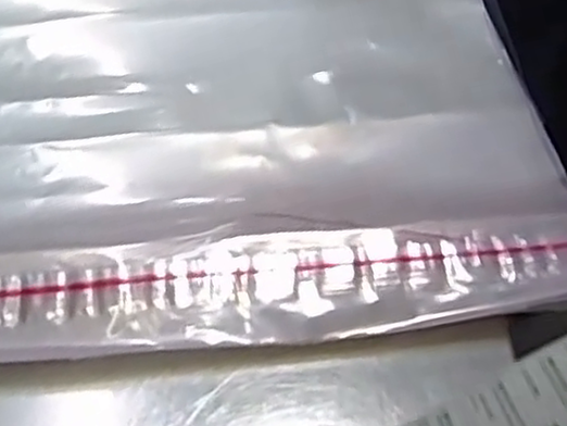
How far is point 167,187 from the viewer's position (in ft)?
0.86

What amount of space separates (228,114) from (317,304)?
8.3 centimetres

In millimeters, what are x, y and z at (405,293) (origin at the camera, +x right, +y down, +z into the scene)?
(37, 24, 247)

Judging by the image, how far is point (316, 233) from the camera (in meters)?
0.25

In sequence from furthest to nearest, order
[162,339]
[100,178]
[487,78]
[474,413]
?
[487,78], [100,178], [162,339], [474,413]

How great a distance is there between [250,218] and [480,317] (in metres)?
0.07

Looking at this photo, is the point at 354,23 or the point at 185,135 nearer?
the point at 185,135

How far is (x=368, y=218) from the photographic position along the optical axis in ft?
0.84

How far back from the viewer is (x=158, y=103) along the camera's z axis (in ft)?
0.94

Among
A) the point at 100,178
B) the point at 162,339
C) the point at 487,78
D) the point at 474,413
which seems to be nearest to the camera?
the point at 474,413

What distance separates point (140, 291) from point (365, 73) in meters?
0.13

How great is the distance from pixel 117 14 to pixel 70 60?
31mm

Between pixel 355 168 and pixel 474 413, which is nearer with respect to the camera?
pixel 474 413

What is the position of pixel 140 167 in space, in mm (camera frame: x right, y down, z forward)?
(-50, -16, 267)

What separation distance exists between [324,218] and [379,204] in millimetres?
20

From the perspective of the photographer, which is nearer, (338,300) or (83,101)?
(338,300)

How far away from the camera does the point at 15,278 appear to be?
0.24 metres

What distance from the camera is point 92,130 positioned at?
0.28 meters

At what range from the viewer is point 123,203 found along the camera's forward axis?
0.845 feet

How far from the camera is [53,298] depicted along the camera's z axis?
0.780ft

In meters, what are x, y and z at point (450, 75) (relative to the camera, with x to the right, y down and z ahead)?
(0.064, -0.054, 0.302)

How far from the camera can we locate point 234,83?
11.65 inches

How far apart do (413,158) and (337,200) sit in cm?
3.5
